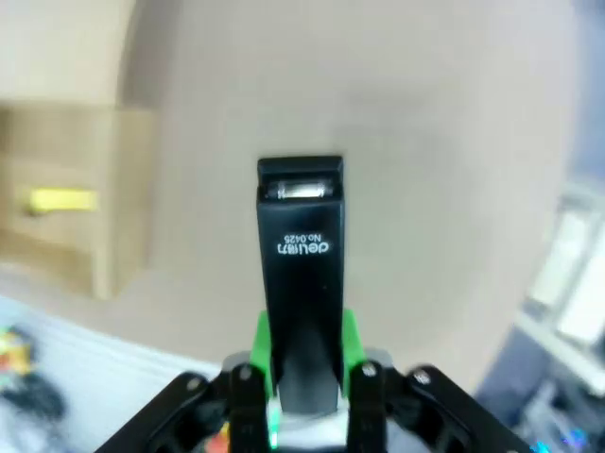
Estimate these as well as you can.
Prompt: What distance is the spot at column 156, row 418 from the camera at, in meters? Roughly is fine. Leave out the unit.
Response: 0.08

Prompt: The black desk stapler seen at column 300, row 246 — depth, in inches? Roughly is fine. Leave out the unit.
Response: 4

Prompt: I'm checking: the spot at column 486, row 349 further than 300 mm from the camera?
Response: yes

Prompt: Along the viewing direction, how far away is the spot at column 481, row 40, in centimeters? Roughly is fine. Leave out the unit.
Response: 29

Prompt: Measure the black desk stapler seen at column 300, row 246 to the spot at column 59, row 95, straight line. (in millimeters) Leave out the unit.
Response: 271

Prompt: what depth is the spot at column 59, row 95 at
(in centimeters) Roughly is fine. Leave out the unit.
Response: 23

